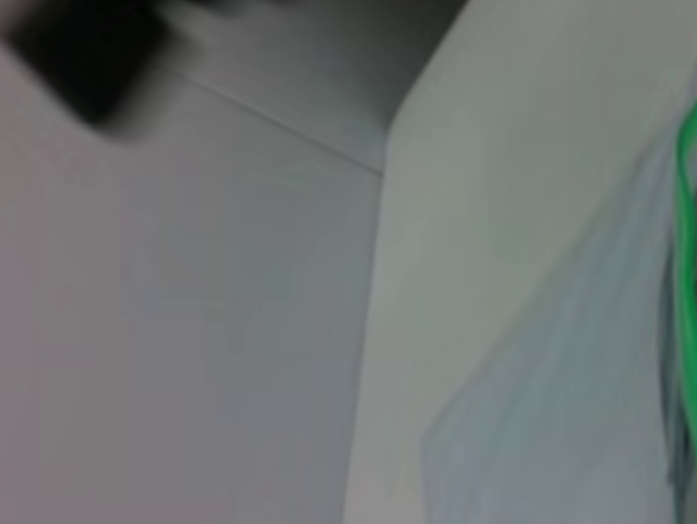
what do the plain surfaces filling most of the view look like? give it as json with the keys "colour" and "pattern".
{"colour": "pale grey and off-white", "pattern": "plain"}
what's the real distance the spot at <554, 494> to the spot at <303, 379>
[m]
0.265m.
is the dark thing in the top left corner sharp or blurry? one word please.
blurry
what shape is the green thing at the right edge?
the part in view is a long, thin, slightly curved strip.
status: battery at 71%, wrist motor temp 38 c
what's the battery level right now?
it's at 71%
